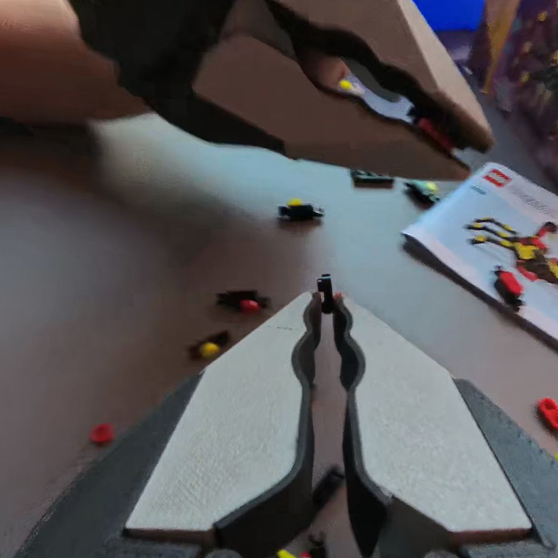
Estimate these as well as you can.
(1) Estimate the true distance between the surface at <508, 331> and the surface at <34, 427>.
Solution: roughly 235 mm
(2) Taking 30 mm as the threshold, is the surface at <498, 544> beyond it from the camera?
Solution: yes
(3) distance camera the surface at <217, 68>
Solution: roughly 163 mm
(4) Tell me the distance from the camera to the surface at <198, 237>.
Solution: roughly 264 mm
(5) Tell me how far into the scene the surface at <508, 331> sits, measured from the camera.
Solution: roughly 212 mm
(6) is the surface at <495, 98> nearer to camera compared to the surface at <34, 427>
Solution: no
